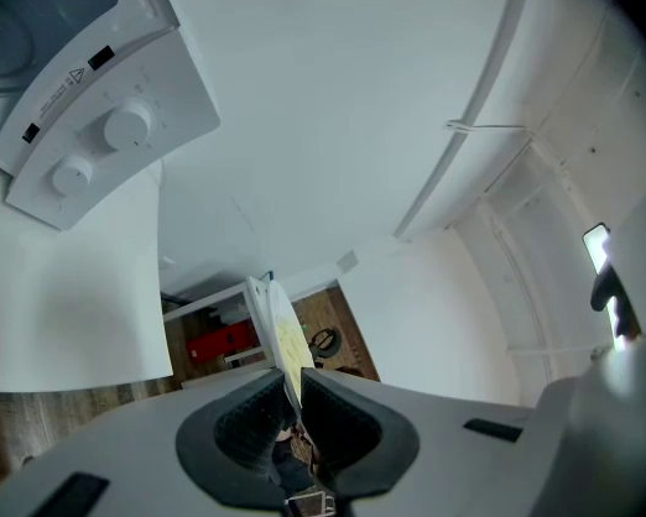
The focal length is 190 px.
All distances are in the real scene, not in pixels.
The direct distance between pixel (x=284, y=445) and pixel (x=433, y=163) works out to 74.9 inches.
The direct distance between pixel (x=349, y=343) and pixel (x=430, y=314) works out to 38.3 inches.
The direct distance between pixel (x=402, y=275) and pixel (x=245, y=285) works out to 68.3 inches.
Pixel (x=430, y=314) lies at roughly 78.0 inches from the camera.
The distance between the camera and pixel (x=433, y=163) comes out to 45.0 inches.
